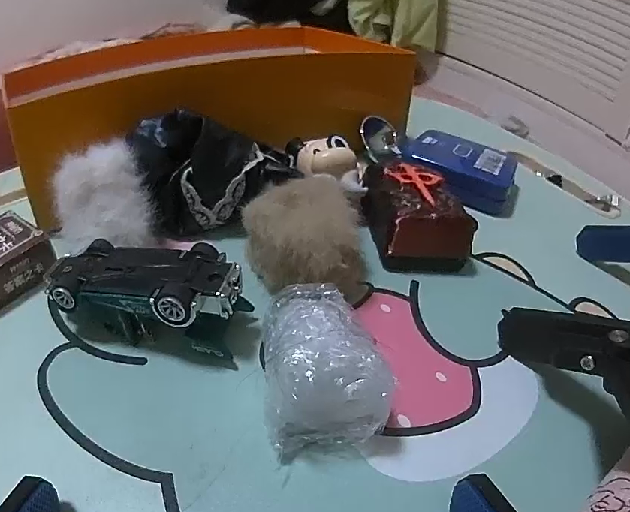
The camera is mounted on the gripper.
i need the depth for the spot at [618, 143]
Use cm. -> 78.8 centimeters
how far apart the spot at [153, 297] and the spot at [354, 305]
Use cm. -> 7.5 centimeters
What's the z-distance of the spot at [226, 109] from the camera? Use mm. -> 222 millimeters
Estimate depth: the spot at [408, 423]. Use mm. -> 130 millimeters
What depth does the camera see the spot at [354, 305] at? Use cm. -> 17.2 centimeters
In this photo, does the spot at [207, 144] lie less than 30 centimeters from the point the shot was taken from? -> yes
